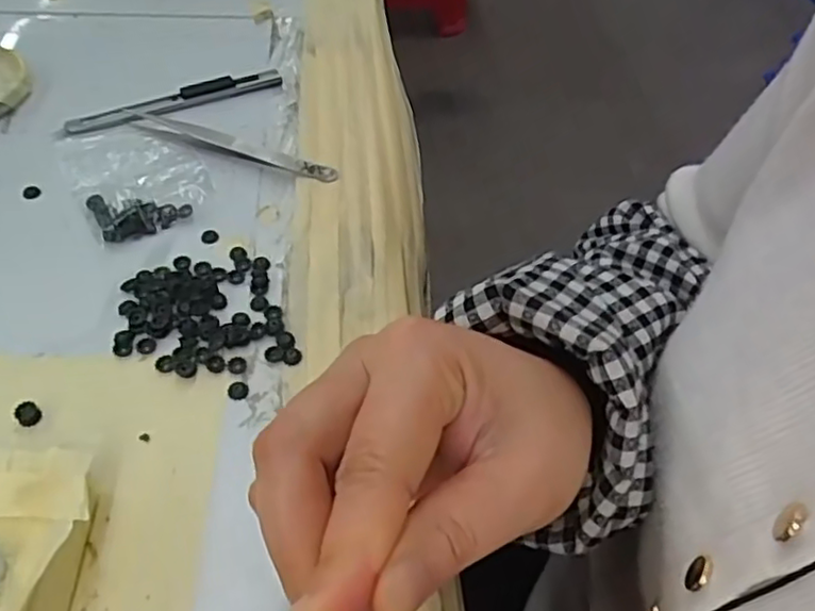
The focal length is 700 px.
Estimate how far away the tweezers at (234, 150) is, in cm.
38.0
